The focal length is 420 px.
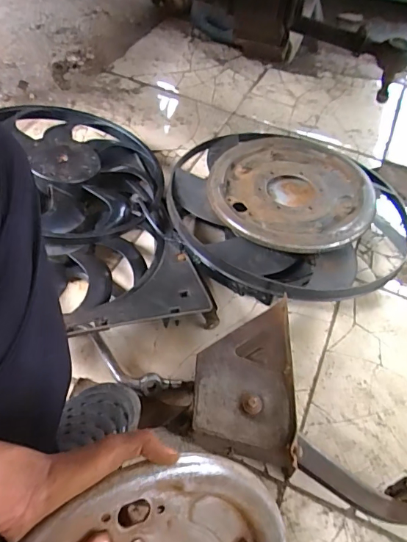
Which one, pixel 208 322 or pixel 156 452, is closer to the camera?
pixel 156 452

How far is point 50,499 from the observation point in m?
0.33

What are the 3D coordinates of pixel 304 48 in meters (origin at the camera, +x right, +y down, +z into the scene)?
(0.279, -0.614, 1.162)

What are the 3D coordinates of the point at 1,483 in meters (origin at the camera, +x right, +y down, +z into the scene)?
(-0.152, 0.160, 0.318)

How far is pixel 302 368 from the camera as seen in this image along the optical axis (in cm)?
66.5

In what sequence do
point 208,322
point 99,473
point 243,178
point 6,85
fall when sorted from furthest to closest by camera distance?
point 6,85
point 243,178
point 208,322
point 99,473

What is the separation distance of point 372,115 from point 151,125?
520 mm

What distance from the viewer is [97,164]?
77.4 cm

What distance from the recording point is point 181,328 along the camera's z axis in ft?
2.28

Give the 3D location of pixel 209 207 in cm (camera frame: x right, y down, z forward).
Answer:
(1.0, -11.1, 73.6)

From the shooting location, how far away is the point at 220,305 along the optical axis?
72.8cm

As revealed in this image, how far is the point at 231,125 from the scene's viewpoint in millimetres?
1015

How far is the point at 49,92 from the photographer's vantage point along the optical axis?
1.04m

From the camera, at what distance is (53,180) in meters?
0.71

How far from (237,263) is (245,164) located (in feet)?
0.70

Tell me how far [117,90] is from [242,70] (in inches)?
13.11

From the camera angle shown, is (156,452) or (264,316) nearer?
(156,452)

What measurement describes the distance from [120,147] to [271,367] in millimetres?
534

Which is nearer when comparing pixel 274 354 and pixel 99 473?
pixel 99 473

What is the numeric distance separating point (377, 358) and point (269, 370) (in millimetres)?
209

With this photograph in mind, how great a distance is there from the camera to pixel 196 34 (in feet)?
3.88

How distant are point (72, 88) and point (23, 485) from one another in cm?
98.4

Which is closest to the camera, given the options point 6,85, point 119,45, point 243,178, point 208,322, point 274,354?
point 274,354
